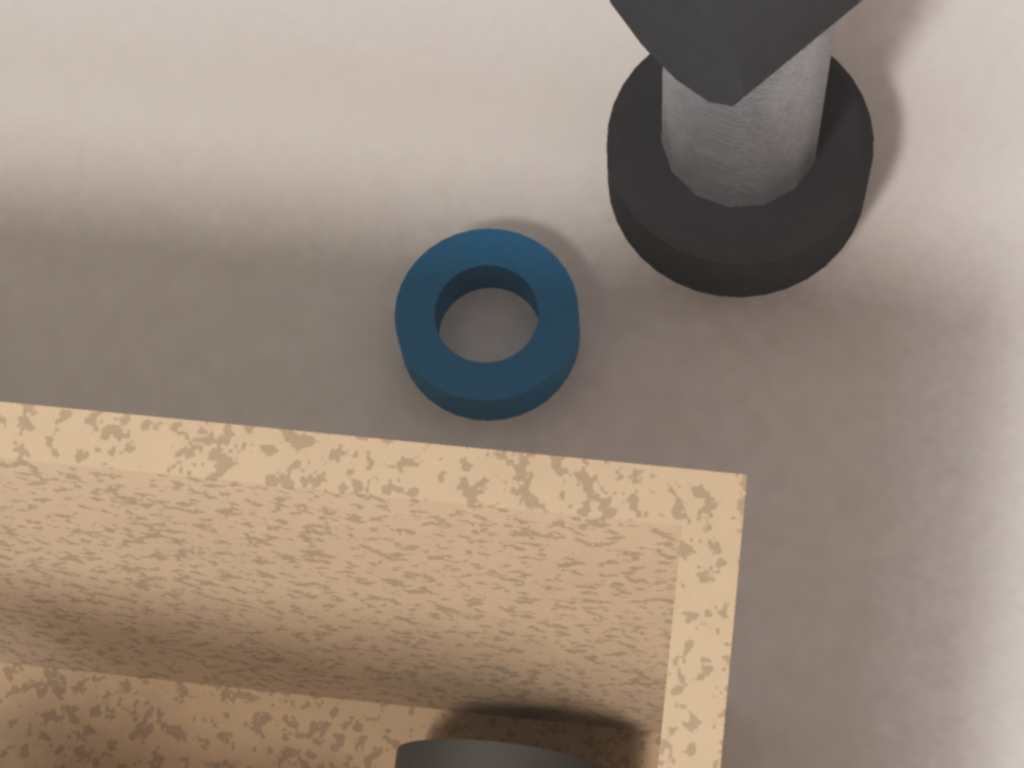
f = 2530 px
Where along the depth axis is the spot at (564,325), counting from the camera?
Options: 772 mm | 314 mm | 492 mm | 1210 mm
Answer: 772 mm
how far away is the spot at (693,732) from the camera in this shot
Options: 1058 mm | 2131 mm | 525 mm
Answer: 525 mm
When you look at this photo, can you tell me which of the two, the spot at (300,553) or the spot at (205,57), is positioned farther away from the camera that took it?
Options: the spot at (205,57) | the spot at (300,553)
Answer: the spot at (205,57)
